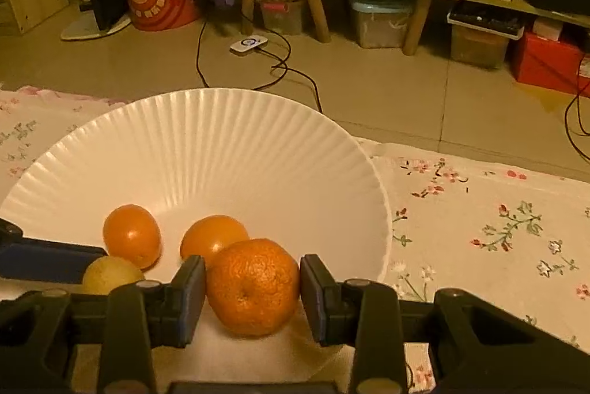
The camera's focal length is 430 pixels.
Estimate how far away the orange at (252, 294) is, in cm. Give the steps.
Actual size: about 3.5 cm
Opposite edges: (252, 239), (252, 336)
Apparent size = 336 - 239 = 97 px
Depth = focal length * actual size / apparent size = 430 * 3.5 / 97 = 15.5 cm
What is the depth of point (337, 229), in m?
0.203
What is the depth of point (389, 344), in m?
0.070
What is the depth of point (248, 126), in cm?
26.9
